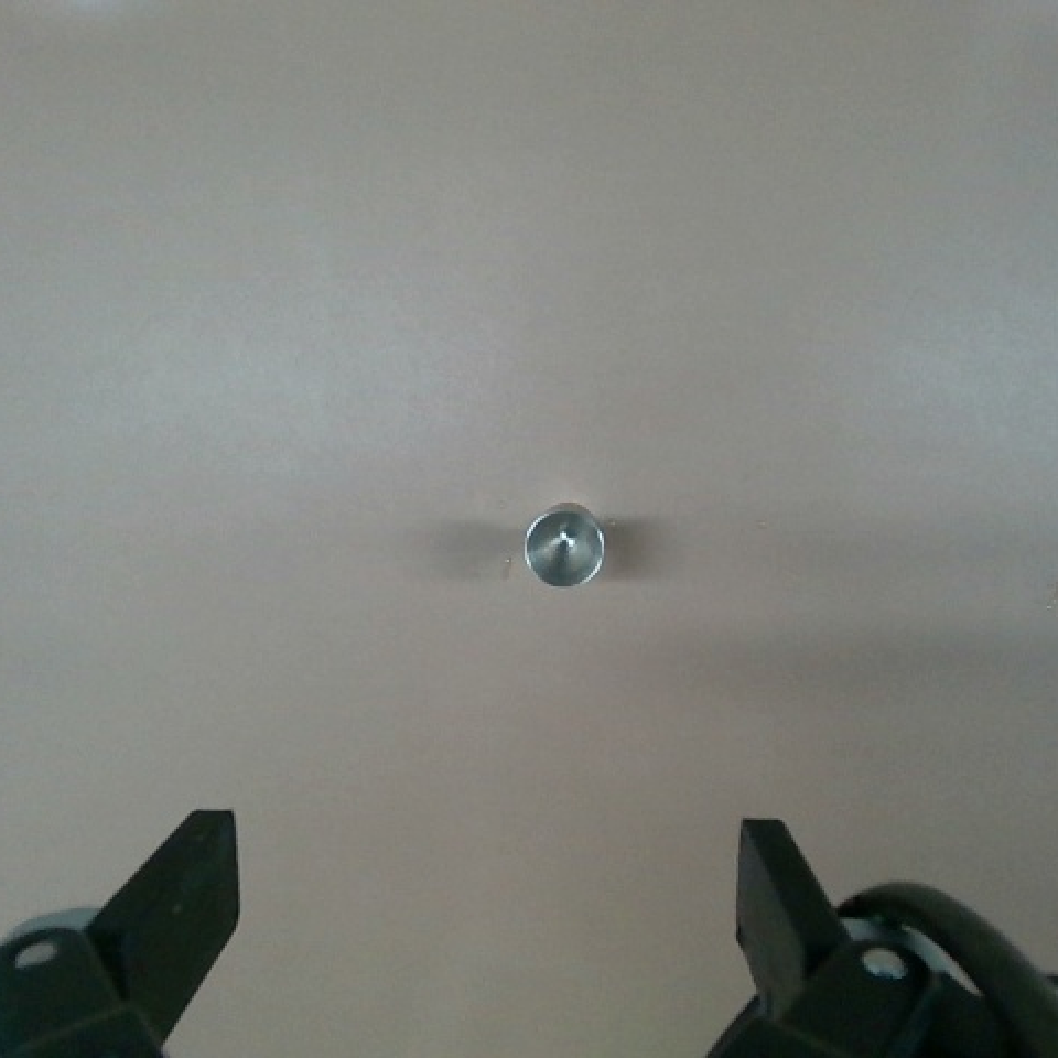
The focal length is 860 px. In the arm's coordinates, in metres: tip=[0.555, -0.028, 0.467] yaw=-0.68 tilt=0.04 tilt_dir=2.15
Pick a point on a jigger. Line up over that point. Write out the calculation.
Jigger: at (563, 547)
Where the gripper would land: (556, 574)
Offset right in the image: about 0.006 m
Offset up in the image: about 0.027 m
Image right, in the arm's axes = (cos(yaw), sin(yaw)) = (cos(-0.68), sin(-0.68)) = (0.778, -0.629)
Image up, in the arm's axes = (-sin(yaw), cos(yaw)) = (0.629, 0.778)
Move = offset right * image right + offset up * image up = 0.006 * (0.778, -0.629) + 0.027 * (0.629, 0.778) = (0.022, 0.017) m
Goal = tip + move = (0.555, -0.028) + (0.022, 0.017) = (0.577, -0.011) m
Length of the move = sqrt(0.022^2 + 0.017^2) = 0.028 m
Lined up already (within 0.02 m)? 0.028 >= 0.02, so no
